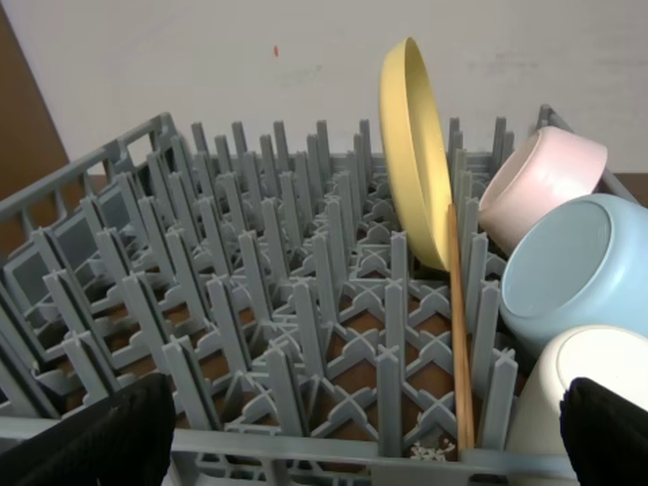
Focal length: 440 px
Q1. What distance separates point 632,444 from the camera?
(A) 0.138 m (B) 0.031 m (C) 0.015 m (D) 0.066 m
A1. (D)

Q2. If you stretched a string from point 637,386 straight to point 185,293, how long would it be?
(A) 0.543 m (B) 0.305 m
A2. (B)

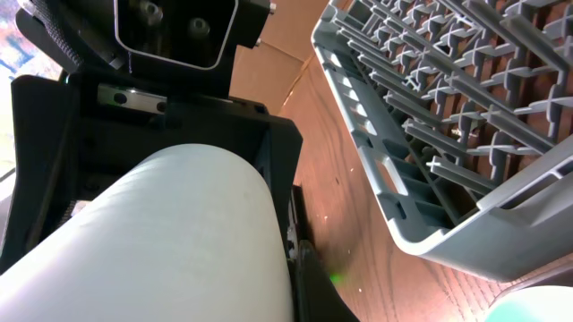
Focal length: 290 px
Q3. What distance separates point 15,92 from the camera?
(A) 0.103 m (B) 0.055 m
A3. (A)

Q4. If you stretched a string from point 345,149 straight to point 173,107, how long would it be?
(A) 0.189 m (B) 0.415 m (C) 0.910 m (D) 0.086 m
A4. (B)

